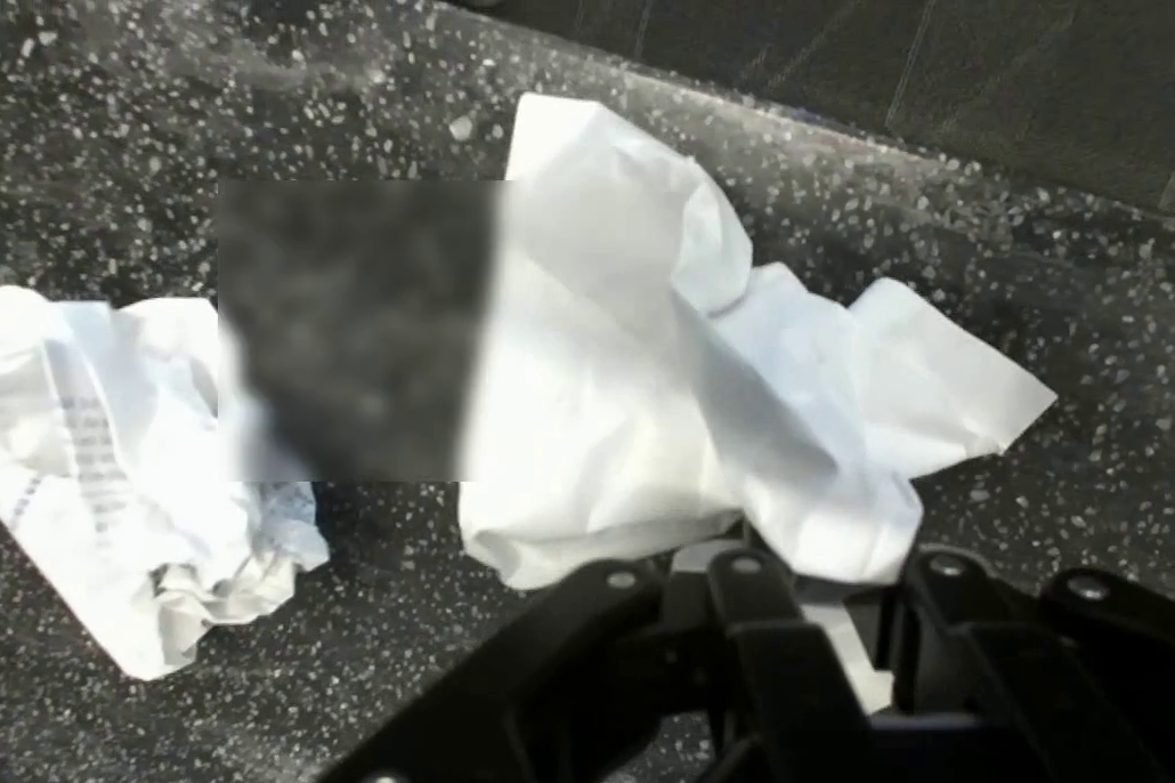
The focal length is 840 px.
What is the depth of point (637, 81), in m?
0.18
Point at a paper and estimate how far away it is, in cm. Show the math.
Position in the image: (77, 389)
Edges: (17, 288), (225, 624)
Span in the image = √((225 − 17)² + (624 − 288)²) = 395 px
Actual span ≈ 8.8 cm
Depth = focal length × actual span ÷ span in the image = 840 × 8.8 ÷ 395 = 18.7 cm
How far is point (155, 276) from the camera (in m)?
0.22
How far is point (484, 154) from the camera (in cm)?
19.3
